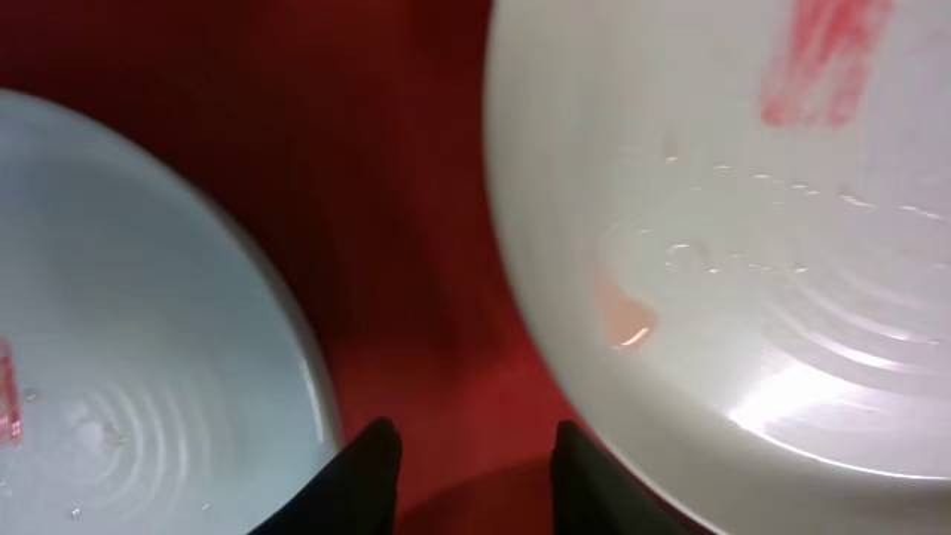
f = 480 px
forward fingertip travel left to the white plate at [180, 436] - 3 cm.
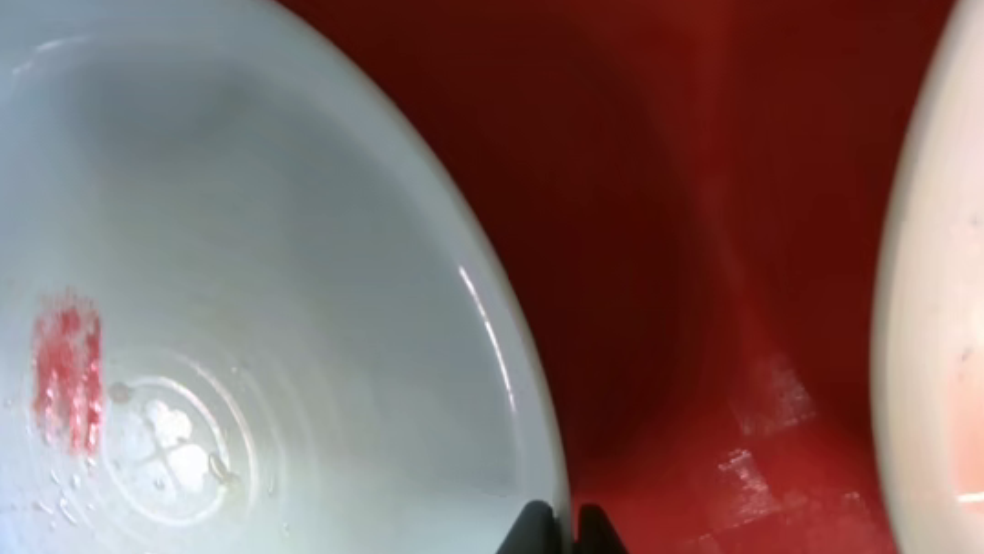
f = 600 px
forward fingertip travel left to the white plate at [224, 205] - 4 cm.
